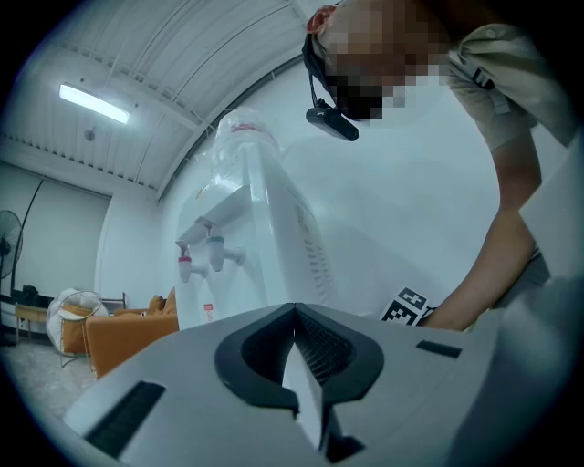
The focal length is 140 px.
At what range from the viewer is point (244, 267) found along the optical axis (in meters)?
0.211

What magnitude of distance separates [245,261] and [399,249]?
443mm

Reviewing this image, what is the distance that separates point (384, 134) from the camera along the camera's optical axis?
1.431ft

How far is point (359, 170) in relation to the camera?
473mm

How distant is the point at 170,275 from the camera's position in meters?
1.216

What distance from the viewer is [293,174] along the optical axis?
60.8 cm

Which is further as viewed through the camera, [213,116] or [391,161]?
[213,116]

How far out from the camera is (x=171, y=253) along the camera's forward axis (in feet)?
4.125

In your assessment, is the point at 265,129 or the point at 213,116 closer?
the point at 265,129

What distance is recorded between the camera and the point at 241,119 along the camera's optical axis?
395mm

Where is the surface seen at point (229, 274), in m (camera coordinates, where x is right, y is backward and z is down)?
(-0.110, -0.223, 0.071)

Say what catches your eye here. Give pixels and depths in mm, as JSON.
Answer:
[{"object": "bottle", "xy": [242, 132], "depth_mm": 377}]

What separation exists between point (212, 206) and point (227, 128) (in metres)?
0.363

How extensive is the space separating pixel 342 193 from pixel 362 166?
0.140m

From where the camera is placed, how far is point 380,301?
0.369 metres

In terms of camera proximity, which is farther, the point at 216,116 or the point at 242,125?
the point at 216,116

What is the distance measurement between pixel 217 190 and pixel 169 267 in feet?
5.578

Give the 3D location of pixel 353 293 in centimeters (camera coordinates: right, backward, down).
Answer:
(20.3, -41.5, 19.9)
